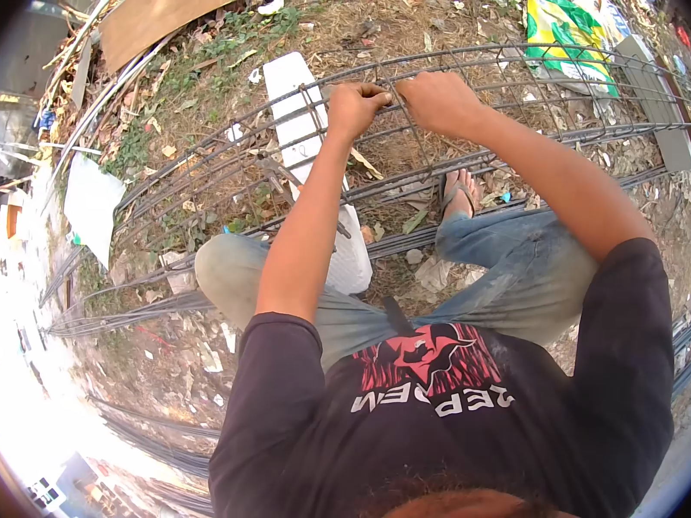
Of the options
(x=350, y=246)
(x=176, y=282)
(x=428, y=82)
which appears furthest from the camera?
(x=176, y=282)

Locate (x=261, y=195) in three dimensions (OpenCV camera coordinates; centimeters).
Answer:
(-24.8, -18.7, 74.6)

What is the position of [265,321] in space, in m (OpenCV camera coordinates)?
(-0.091, 0.072, 0.289)

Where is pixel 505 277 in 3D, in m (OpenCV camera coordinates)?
(0.230, 0.028, 0.333)

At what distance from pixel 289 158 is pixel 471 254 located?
1.408ft

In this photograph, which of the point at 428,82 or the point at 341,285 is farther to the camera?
the point at 341,285

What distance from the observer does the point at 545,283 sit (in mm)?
261

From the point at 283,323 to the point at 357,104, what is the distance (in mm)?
316

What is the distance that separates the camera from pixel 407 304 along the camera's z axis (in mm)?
739

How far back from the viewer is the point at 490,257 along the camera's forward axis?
0.427 meters

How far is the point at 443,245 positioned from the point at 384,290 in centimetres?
21.3

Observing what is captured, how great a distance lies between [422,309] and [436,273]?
11.3 centimetres

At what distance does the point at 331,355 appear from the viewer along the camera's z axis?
0.429 m

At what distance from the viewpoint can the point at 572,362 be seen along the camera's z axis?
0.189m

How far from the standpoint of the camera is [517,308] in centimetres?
30.2

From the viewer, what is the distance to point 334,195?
1.147 feet

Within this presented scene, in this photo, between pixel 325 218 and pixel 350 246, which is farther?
pixel 350 246

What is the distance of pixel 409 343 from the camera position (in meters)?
0.369

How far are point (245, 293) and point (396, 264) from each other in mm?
465

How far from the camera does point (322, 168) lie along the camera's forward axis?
339mm

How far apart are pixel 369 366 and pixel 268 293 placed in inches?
6.27

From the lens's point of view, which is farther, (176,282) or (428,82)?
(176,282)

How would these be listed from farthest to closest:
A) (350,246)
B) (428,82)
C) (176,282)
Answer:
(176,282), (350,246), (428,82)
